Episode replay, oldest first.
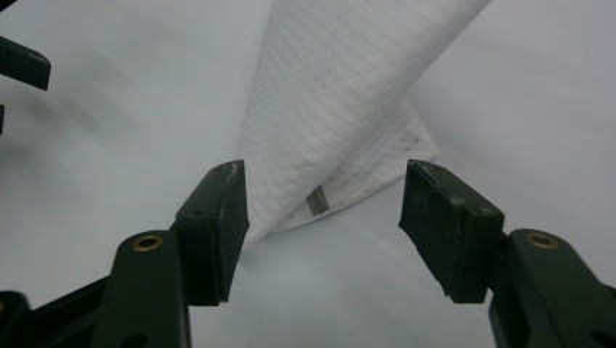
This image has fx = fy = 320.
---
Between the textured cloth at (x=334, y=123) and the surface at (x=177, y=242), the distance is 8 centimetres.
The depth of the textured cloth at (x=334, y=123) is 13 centimetres.
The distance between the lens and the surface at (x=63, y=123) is 25 centimetres.
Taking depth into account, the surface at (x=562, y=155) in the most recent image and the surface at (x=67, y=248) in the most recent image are 29 centimetres apart.
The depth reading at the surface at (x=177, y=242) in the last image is 7 centimetres.
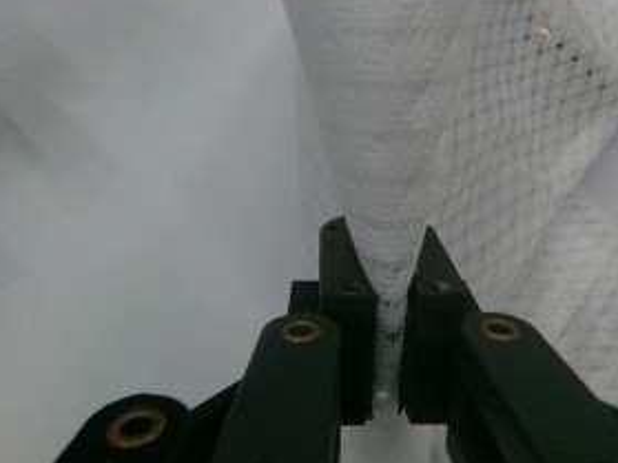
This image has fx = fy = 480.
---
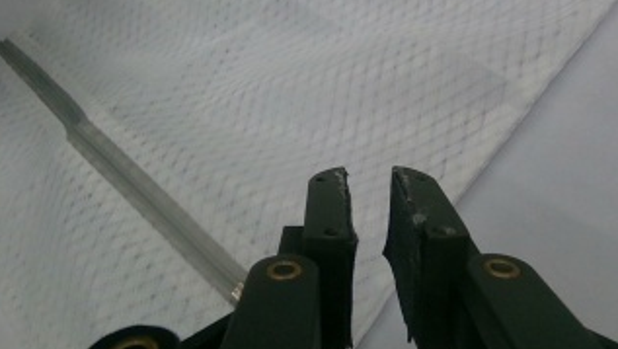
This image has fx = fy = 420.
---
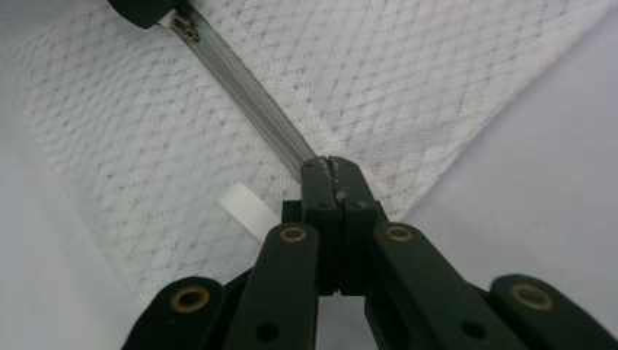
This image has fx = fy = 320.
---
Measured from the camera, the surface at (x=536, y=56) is 11 centimetres away.
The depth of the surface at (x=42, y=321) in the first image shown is 6 centimetres.
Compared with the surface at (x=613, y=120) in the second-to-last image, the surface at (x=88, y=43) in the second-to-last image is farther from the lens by 12 centimetres.
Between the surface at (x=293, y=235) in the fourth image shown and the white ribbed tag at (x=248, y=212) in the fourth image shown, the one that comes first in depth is the surface at (x=293, y=235) in the fourth image shown.
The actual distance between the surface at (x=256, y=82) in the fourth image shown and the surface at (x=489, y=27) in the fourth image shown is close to 9 centimetres.
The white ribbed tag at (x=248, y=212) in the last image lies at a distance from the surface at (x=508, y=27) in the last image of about 12 centimetres.
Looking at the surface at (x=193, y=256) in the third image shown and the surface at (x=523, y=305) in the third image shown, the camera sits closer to the surface at (x=523, y=305) in the third image shown.
